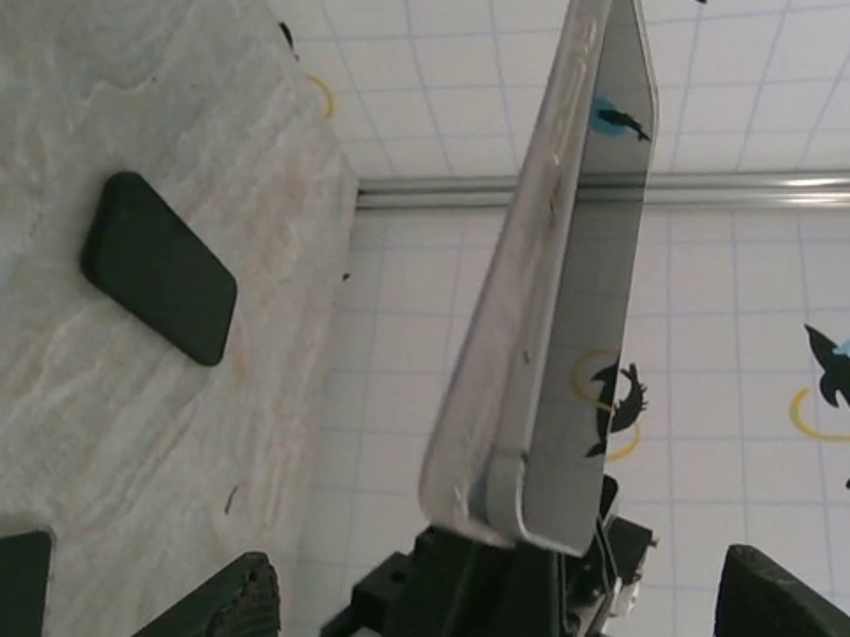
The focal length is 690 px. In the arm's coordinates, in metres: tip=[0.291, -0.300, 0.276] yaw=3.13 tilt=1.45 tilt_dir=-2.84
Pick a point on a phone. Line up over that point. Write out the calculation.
Phone: pixel (143, 256)
Going straight down, the gripper lands: left of the image
Gap right in the image ≈ 0.301 m
Gap up in the image ≈ 0.034 m
Image right, in the arm's axes = (cos(yaw), sin(yaw)) = (cos(3.13), sin(3.13)) = (-1.000, 0.012)
Image up, in the arm's axes = (-sin(yaw), cos(yaw)) = (-0.012, -1.000)
Move = gap right × image right + gap up × image up = 0.301 × (-1.000, 0.012) + 0.034 × (-0.012, -1.000) = (-0.301, -0.030) m
Target = tip + move = (0.291, -0.300) + (-0.301, -0.030) = (-0.010, -0.330) m
Length of the move = √((-0.301)² + (-0.030)²) = 0.302 m
Lined up before moving (within 0.02 m)? 0.302 ≥ 0.02, so no
